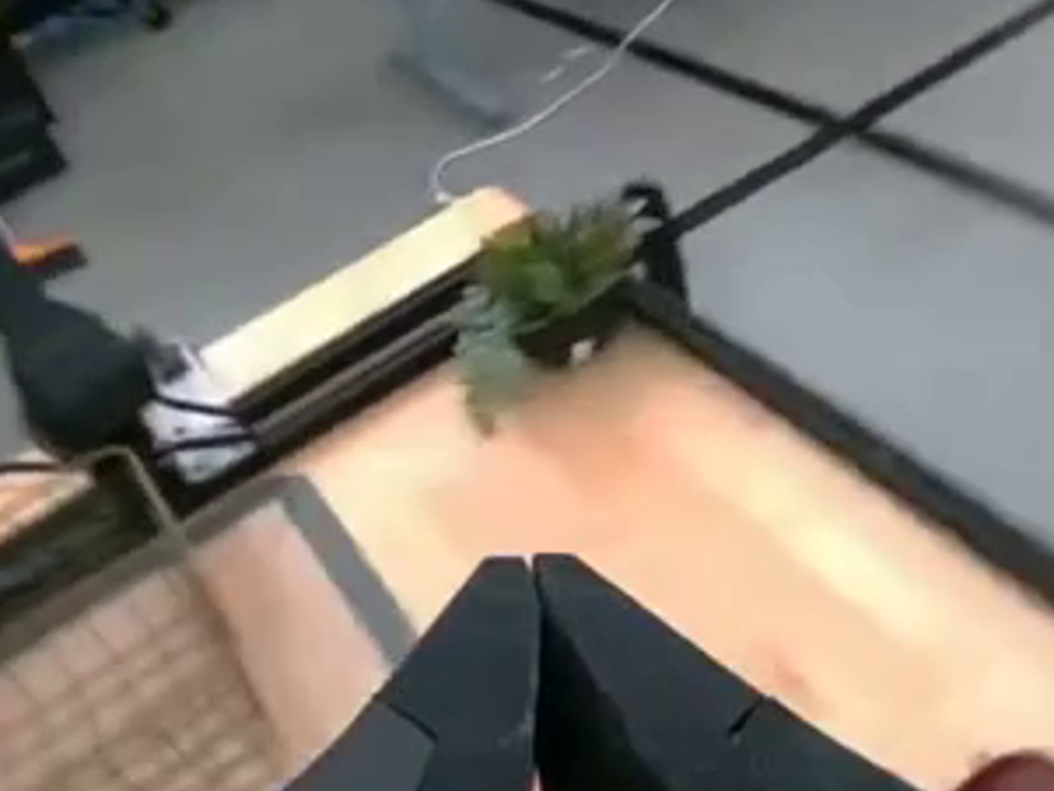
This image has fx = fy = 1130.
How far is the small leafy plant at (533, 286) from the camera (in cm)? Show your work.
Real size: about 15.0 cm
Endpoints: (462, 379), (597, 204)
Apparent size = sqrt((597 - 462)^2 + (379 - 204)^2) = 221 px
Distance from the camera = focal length * real size / apparent size = 1130 * 15.0 / 221 = 76.7 cm
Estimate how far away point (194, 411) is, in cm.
82.7
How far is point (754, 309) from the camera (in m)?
2.053
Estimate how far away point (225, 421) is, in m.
0.828
